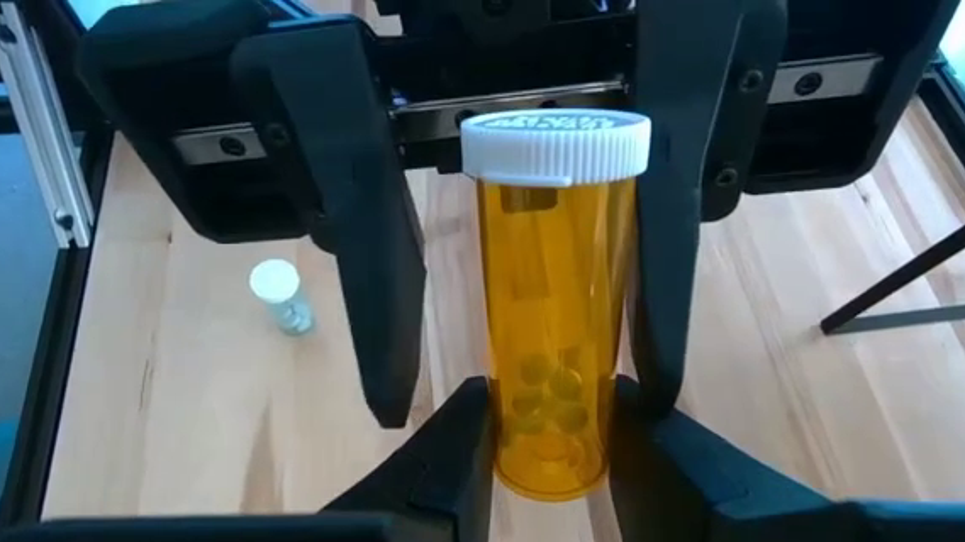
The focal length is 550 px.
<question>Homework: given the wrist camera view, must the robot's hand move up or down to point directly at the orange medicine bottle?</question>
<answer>up</answer>
